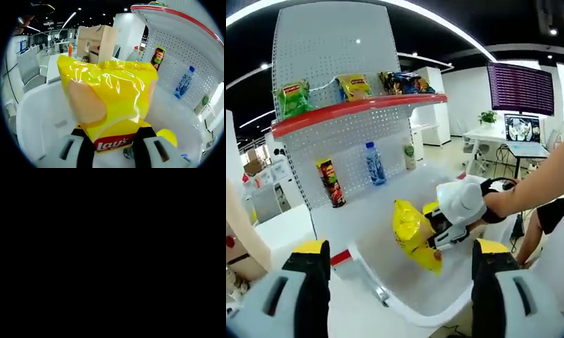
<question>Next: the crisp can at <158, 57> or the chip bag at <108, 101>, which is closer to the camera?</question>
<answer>The chip bag.</answer>
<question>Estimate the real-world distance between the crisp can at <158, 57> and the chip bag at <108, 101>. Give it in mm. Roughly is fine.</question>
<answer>418 millimeters.</answer>
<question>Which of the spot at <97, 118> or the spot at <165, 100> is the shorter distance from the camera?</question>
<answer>The spot at <97, 118>.</answer>
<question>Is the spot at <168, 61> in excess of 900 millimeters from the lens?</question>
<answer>Nope.</answer>
